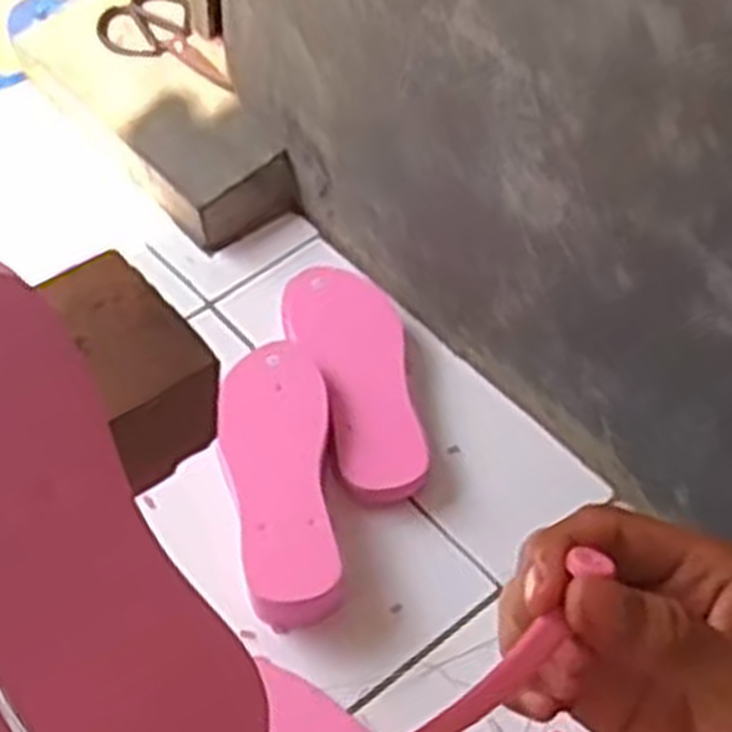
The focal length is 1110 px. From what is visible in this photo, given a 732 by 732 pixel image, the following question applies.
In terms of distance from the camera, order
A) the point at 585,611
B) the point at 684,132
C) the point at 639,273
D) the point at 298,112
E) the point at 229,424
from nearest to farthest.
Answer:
the point at 585,611 < the point at 684,132 < the point at 639,273 < the point at 229,424 < the point at 298,112

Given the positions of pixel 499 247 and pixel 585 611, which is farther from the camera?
pixel 499 247

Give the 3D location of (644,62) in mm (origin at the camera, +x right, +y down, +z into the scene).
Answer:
(169, -183, 721)

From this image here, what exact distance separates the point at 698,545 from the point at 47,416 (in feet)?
0.63

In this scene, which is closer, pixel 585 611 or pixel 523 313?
pixel 585 611

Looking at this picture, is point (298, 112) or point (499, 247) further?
point (298, 112)

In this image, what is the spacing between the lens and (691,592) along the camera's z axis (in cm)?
32.7

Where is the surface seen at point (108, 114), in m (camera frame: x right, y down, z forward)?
(-0.264, -0.254, 1.147)

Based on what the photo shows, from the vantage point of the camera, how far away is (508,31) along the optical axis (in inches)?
31.29

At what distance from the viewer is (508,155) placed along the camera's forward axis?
0.85 meters

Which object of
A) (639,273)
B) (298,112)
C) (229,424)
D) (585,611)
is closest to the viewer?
(585,611)

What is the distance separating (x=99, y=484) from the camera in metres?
0.28

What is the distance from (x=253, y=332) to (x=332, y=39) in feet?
0.87

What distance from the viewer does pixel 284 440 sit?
2.919 ft

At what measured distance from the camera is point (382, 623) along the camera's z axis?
86.1 cm

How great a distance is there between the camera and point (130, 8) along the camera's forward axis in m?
1.20

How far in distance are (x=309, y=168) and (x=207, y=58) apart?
165 mm

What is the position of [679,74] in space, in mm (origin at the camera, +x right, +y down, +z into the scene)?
(186, -172, 704)

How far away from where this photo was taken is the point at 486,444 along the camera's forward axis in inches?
37.82

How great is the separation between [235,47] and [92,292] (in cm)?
80.3

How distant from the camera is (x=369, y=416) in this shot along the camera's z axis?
0.94m

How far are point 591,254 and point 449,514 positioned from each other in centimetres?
24.3

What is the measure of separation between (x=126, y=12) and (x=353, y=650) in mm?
730
